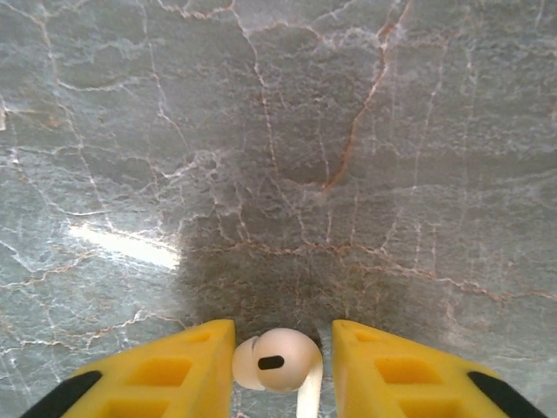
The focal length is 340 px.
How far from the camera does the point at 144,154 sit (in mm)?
79

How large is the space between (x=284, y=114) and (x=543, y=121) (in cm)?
5.6

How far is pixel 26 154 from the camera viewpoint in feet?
0.264

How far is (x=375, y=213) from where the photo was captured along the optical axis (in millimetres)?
81

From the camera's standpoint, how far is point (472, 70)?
0.231 feet

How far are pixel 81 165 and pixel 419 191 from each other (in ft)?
0.263

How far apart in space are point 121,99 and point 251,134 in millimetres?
30

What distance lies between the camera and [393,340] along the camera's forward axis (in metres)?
0.076

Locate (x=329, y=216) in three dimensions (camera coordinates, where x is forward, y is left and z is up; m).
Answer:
(0.082, -0.011, -0.002)

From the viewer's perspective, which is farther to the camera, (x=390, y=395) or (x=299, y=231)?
(x=299, y=231)

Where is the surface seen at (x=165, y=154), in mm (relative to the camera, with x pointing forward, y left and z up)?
(79, 27, 12)

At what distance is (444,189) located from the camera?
0.258 ft

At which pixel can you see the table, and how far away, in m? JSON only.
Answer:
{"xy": [278, 131], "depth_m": 0.076}

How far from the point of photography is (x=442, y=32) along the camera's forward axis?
6.9 cm

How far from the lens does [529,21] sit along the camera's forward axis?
67 millimetres

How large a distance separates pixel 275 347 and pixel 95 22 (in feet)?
0.275

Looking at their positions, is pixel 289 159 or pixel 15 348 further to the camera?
pixel 15 348

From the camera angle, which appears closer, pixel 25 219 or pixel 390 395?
pixel 390 395
